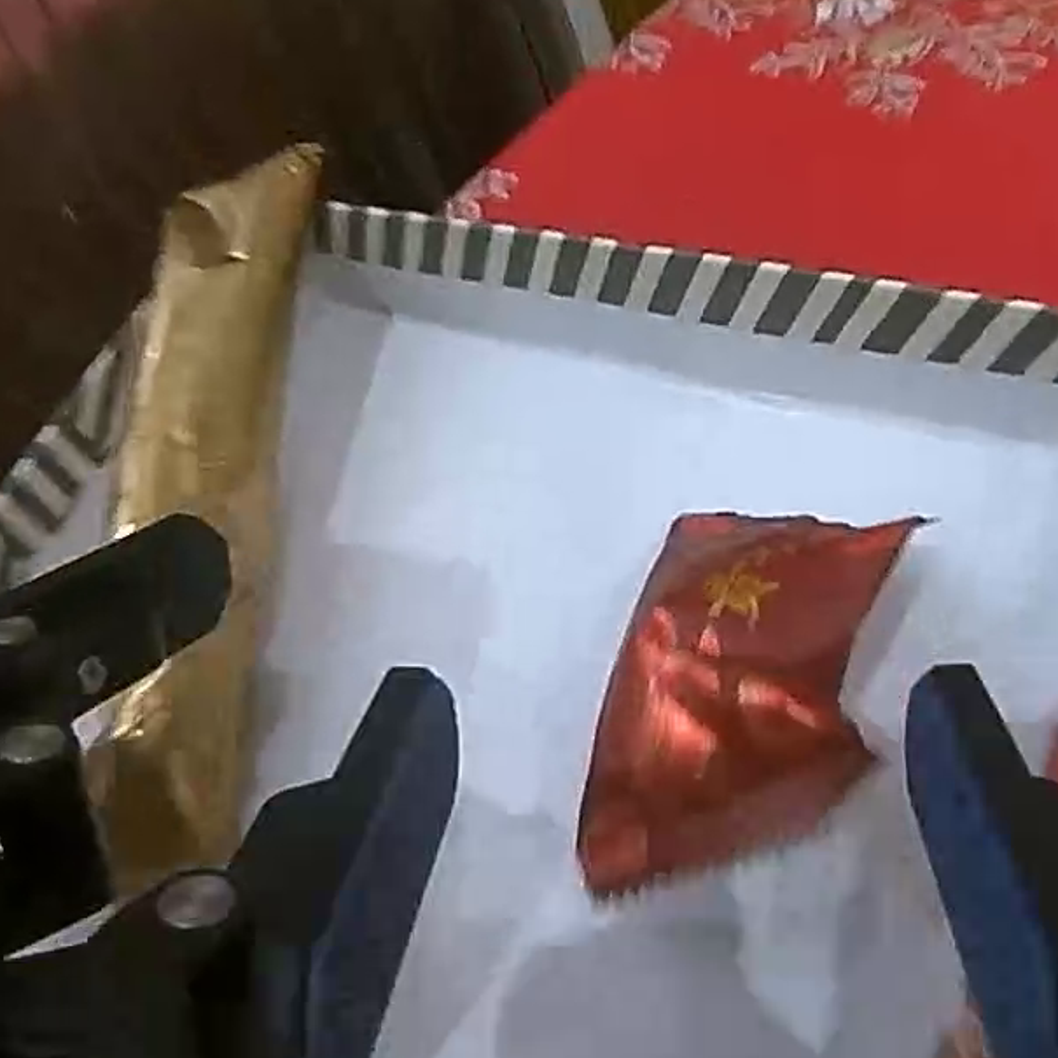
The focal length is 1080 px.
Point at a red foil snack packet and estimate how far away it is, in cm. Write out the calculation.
Position in the image: (726, 747)
Edge pixels: (612, 679), (852, 726)
Span in the image = sqrt((852 - 612)^2 + (726 - 679)^2) = 245 px
Actual span: about 3.7 cm
Depth = focal length * actual span / span in the image = 1080 * 3.7 / 245 = 16.3 cm
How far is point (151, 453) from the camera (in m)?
0.202
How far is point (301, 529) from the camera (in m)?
0.236
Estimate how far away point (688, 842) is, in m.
0.151
